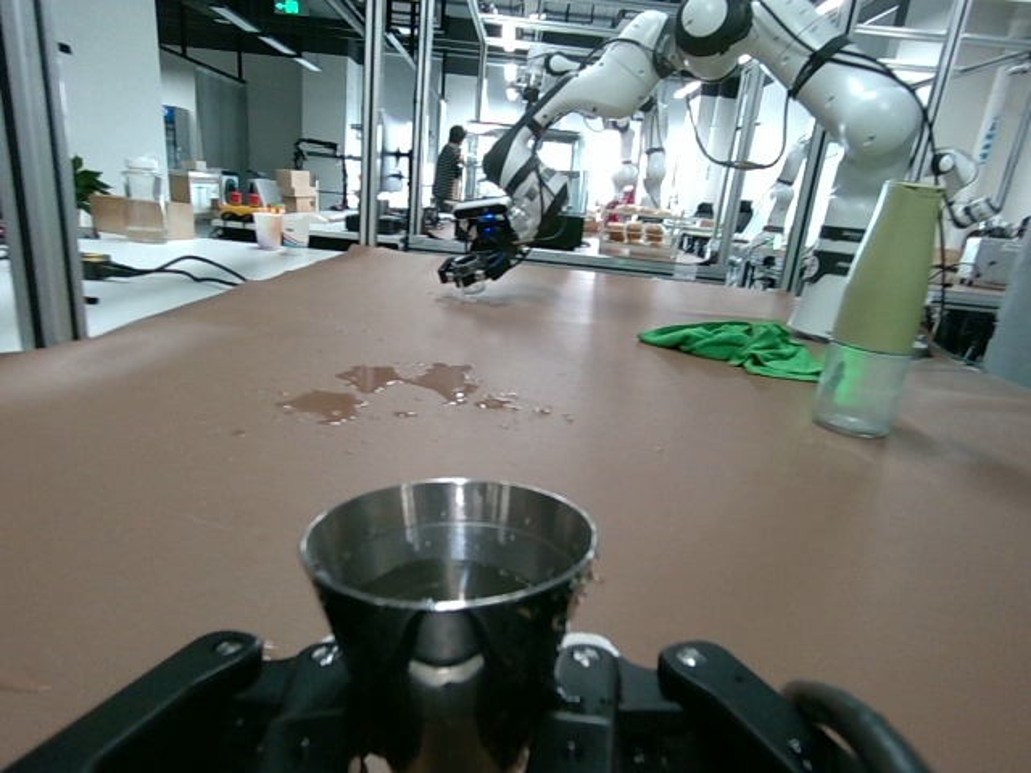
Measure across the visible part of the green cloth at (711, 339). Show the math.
True span ≈ 22.7 cm
Edge pixels: (647, 330), (809, 355)
Apparent span = √((809 − 647)² + (355 − 330)²) = 164 px
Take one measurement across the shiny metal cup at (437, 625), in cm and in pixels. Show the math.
True span ≈ 3.7 cm
Edge pixels: (331, 625), (566, 625)
Apparent span = 566 − 331 = 235 px
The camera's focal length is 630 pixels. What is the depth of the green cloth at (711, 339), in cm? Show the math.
Distance = focal length × true span ÷ apparent span = 630 × 22.7 ÷ 164 = 87.2 cm
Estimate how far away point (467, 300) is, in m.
1.098
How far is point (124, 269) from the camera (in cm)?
103.9
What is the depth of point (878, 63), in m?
0.936
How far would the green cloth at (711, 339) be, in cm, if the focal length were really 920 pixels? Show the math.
Distance = focal length × true span ÷ apparent span = 920 × 22.7 ÷ 164 = 127.3 cm
